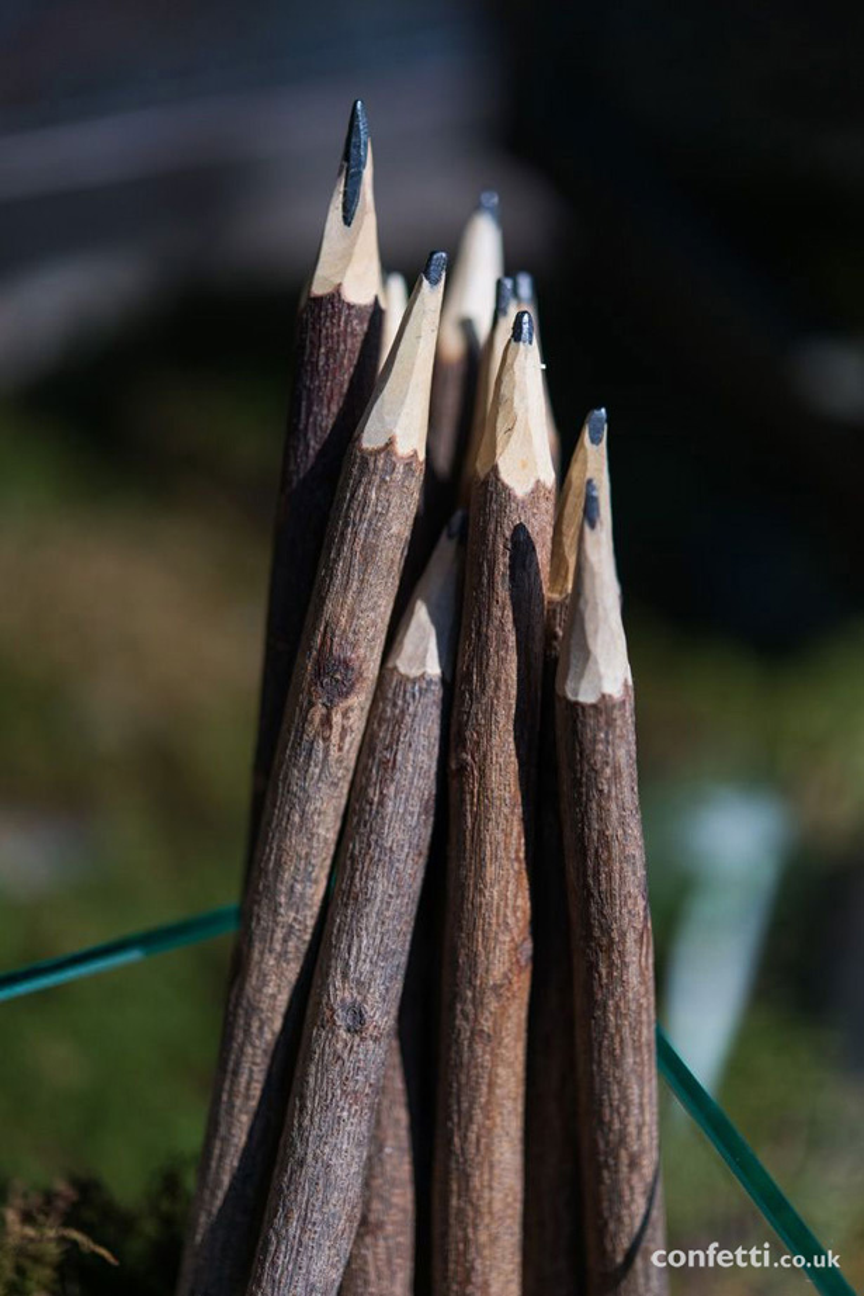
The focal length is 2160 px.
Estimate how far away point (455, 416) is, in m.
0.259
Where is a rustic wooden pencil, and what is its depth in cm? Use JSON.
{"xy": [492, 839], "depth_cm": 23.6}
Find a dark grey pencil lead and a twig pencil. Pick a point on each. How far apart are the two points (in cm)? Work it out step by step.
Dark grey pencil lead: pixel (354, 160), depth ≈ 23.4 cm
Twig pencil: pixel (321, 426), depth ≈ 24.7 cm
Offset across the image ≈ 2.8 cm
Depth offset = 24.7 − 23.4 = 1.3 cm
Straight-line distance = √(offset across the image² + depth offset²) = √(2.8² + 1.3²) = 3.1 cm
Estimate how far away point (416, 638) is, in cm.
23.7
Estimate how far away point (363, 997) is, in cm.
23.8
